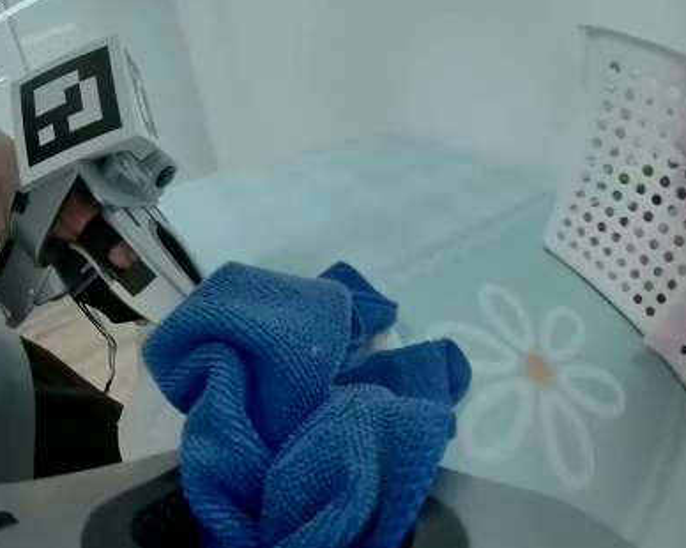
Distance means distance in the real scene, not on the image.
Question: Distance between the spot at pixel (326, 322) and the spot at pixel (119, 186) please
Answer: about 12.5cm

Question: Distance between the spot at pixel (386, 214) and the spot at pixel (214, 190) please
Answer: about 27.5cm

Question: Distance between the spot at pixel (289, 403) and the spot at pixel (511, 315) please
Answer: about 19.7cm

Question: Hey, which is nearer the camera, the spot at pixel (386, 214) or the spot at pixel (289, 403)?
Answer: the spot at pixel (289, 403)

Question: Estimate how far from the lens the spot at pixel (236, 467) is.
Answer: about 5.5cm

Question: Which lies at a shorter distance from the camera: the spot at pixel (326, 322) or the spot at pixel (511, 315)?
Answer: the spot at pixel (326, 322)

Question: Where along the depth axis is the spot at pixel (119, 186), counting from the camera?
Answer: about 10.5cm

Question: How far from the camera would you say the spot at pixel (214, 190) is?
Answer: about 39.4cm

